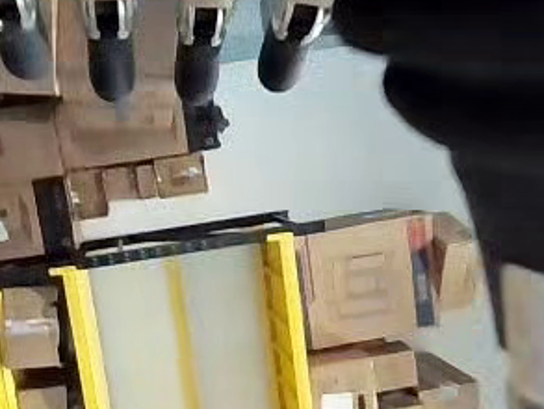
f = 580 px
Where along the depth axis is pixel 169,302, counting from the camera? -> 85.2 in
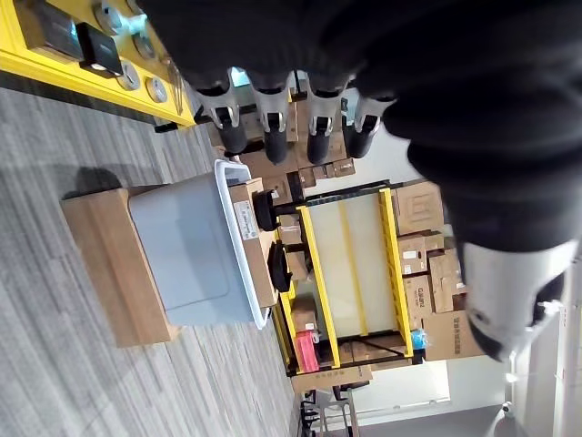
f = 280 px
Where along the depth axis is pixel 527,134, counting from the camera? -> 2.2 in
